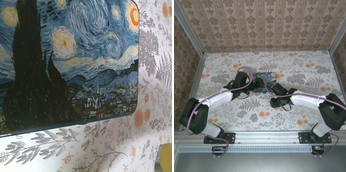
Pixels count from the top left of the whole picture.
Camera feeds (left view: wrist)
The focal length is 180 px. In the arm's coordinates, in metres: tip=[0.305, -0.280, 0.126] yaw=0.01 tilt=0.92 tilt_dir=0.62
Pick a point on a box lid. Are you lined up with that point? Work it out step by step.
Box lid: pixel (50, 54)
Spot straight below the gripper: (46, 138)
Error right in the picture ≈ 0.003 m
Error up in the picture ≈ 0.057 m
Picture right, in the arm's axes = (cos(yaw), sin(yaw)) = (cos(0.01), sin(0.01)) = (1.000, 0.010)
Picture up, in the arm's axes = (-sin(yaw), cos(yaw)) = (-0.010, 1.000)
Move = error right × picture right + error up × picture up = 0.003 × (1.000, 0.010) + 0.057 × (-0.010, 1.000) = (0.002, 0.057) m
Target = tip + move = (0.305, -0.280) + (0.002, 0.057) = (0.307, -0.223) m
Distance to move = √(0.002² + 0.057²) = 0.057 m
Lined up (within 0.02 m)? 0.057 ≥ 0.02, so no
